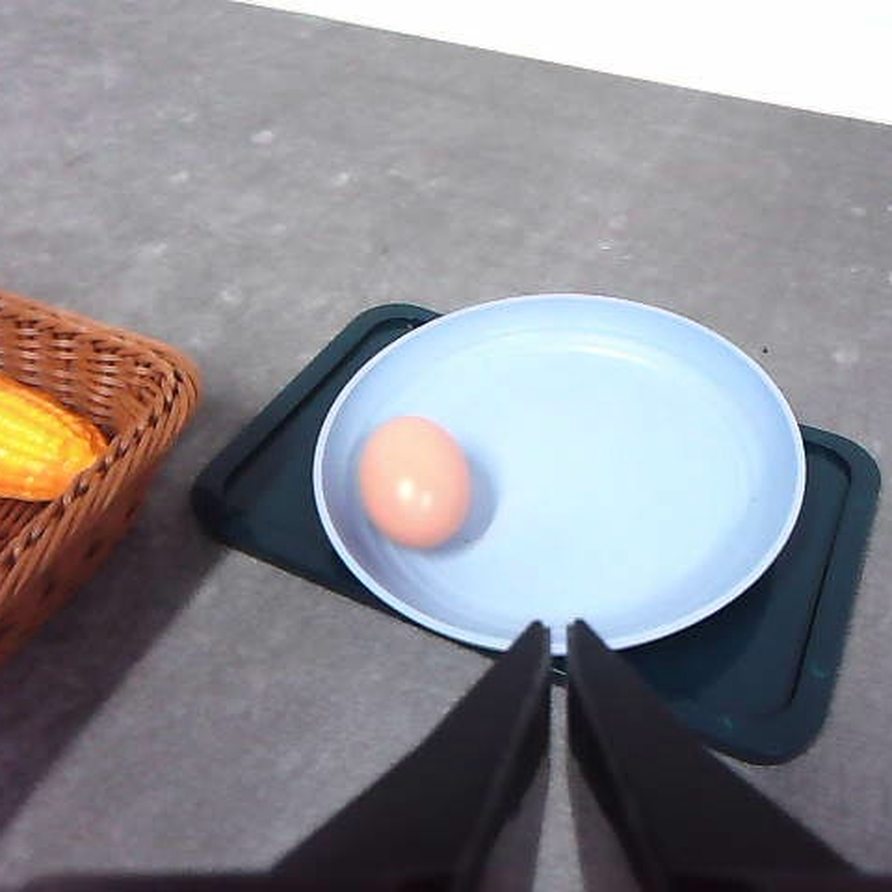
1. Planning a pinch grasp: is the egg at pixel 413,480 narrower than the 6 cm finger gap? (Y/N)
Y.
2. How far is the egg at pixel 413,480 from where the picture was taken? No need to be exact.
About 32 cm.
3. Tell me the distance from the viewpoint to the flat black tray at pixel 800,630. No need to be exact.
About 32 cm.
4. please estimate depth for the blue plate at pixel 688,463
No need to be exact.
About 37 cm.
